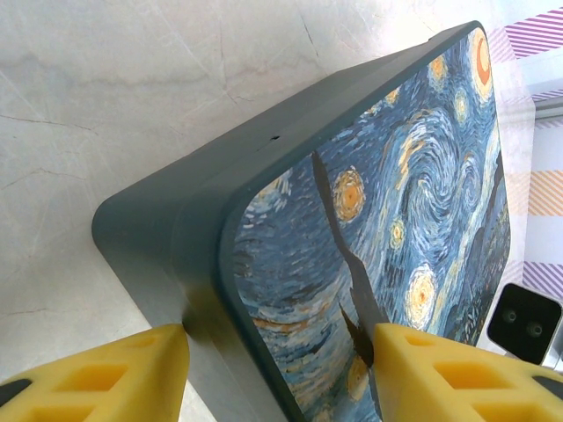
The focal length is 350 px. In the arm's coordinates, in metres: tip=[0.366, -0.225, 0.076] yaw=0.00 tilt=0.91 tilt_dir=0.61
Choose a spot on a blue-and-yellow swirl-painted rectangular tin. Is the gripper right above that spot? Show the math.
Blue-and-yellow swirl-painted rectangular tin: at (396, 202)
Going straight down, the gripper lands at: (279, 342)
Gap right in the image ≈ 0.029 m
Gap up in the image ≈ 0.038 m
Image right, in the arm's axes = (cos(yaw), sin(yaw)) = (cos(0.00), sin(0.00)) = (1.000, 0.000)
Image up, in the arm's axes = (-sin(yaw), cos(yaw)) = (0.000, 1.000)
Move = gap right × image right + gap up × image up = 0.029 × (1.000, 0.000) + 0.038 × (0.000, 1.000) = (0.029, 0.038) m
New position = tip + move = (0.366, -0.225) + (0.029, 0.038) = (0.395, -0.187) m
Distance to move = √(0.029² + 0.038²) = 0.048 m
Lined up (within 0.02 m)? 0.048 ≥ 0.02, so no
